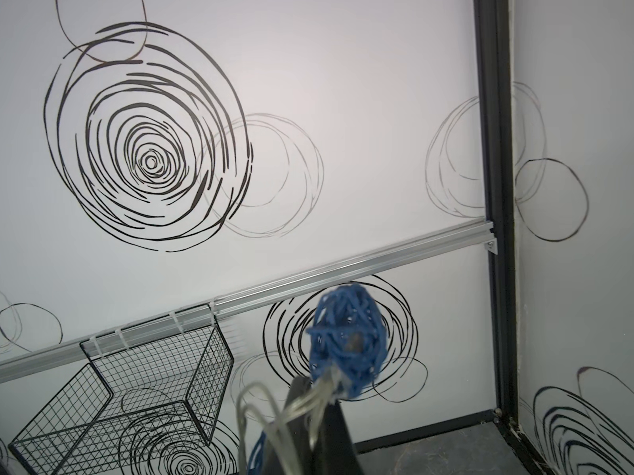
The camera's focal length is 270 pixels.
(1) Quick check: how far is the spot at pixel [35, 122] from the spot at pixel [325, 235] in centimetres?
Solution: 48.5
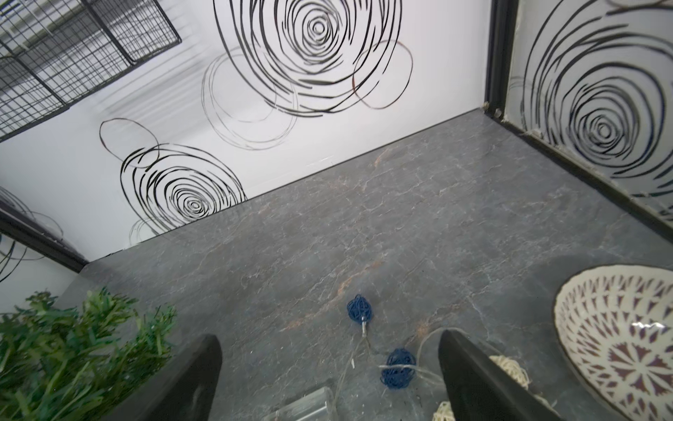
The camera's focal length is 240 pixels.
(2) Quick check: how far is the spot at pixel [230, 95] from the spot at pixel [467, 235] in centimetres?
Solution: 49.7
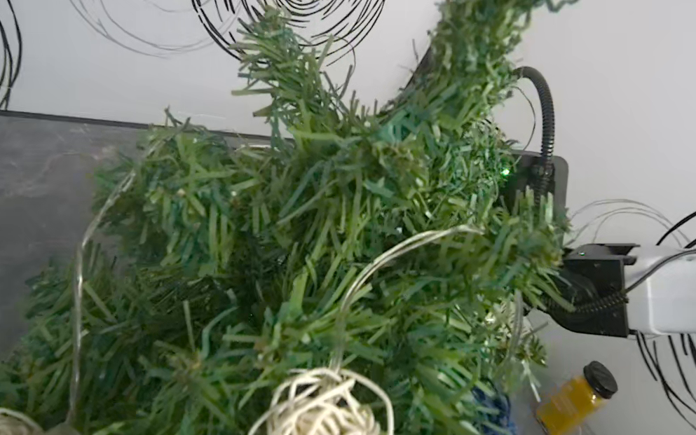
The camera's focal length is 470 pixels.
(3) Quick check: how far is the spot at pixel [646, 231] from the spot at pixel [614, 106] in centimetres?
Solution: 18.2
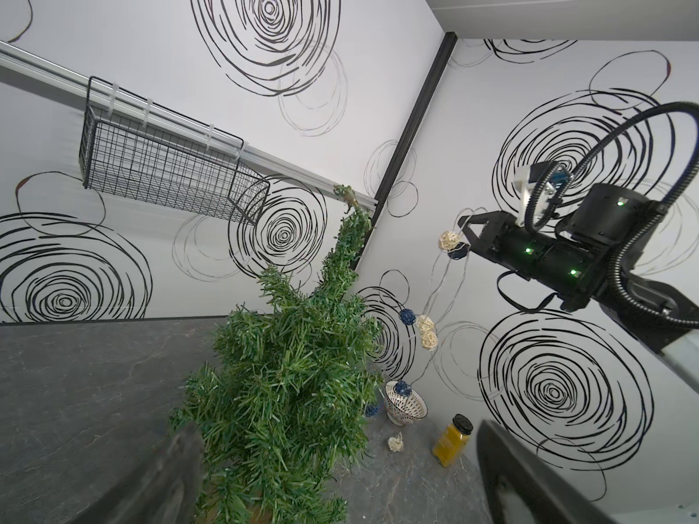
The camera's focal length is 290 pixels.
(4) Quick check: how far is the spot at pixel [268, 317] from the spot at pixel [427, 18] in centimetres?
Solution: 93.6
